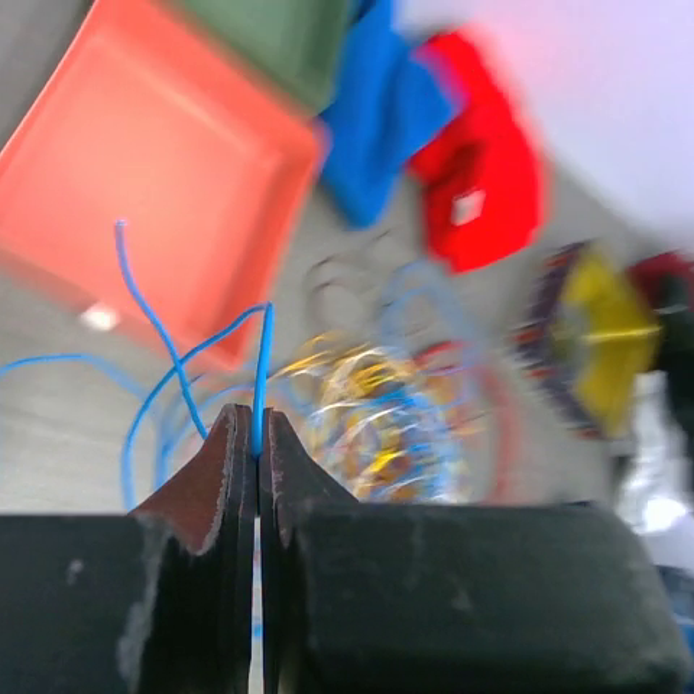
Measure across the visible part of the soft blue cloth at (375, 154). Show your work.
Actual size ≈ 16.5 cm
Edges: (353, 224), (410, 48)
Size in pixels = √((410 - 353)² + (224 - 48)²) = 185 px
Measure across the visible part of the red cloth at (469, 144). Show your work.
Actual size ≈ 23.0 cm
Edges: (442, 33), (498, 259)
Size in pixels = √((498 - 442)² + (259 - 33)²) = 233 px
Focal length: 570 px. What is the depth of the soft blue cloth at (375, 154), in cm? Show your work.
Distance from the camera = focal length × actual size / size in pixels = 570 × 16.5 / 185 = 50.8 cm
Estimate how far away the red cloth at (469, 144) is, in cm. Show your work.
Distance from the camera = focal length × actual size / size in pixels = 570 × 23.0 / 233 = 56.3 cm
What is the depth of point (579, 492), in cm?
67.5
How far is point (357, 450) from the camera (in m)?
0.487
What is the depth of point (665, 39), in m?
0.518
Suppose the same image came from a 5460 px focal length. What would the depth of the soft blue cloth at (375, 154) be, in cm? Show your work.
Distance from the camera = focal length × actual size / size in pixels = 5460 × 16.5 / 185 = 487.0 cm
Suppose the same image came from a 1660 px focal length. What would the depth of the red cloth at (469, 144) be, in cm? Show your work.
Distance from the camera = focal length × actual size / size in pixels = 1660 × 23.0 / 233 = 163.9 cm
